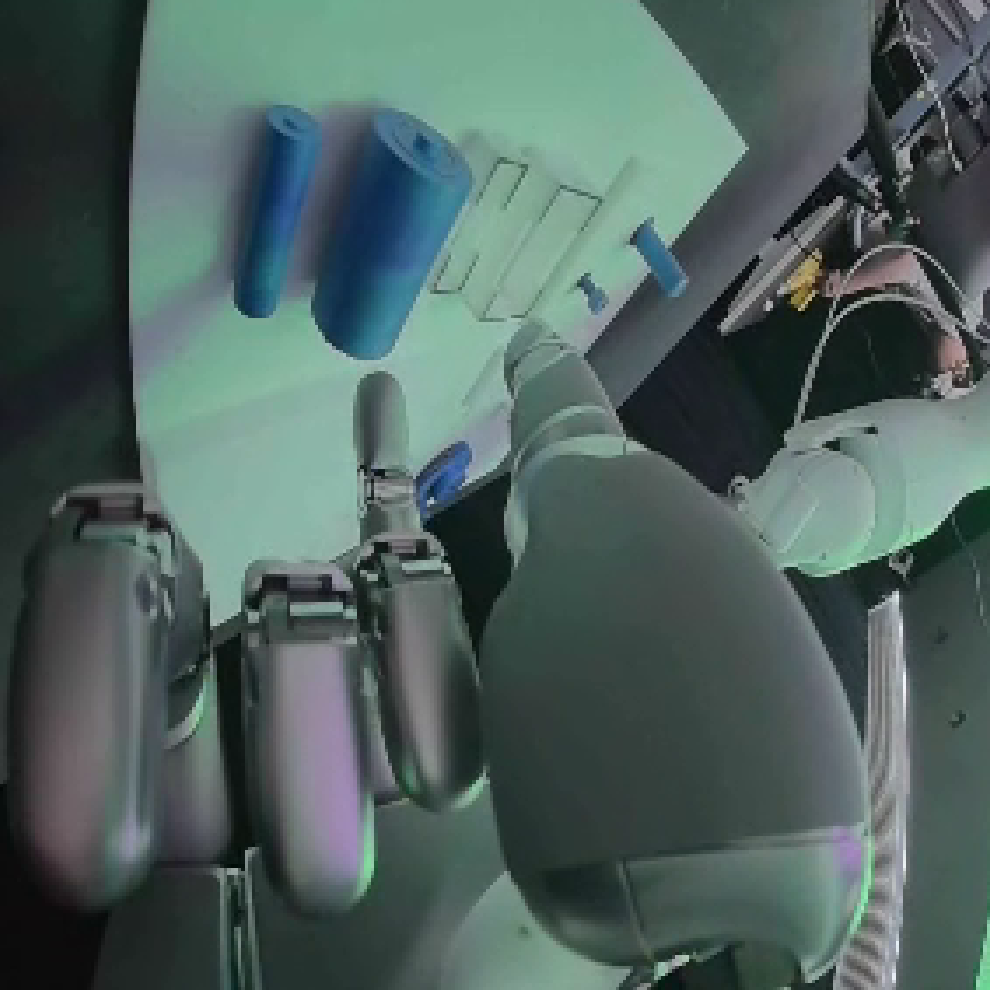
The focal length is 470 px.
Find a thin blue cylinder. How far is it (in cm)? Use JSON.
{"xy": [274, 208], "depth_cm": 10.3}
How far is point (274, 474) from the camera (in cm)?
23.3
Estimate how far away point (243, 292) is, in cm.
12.0
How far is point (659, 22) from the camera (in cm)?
14.6
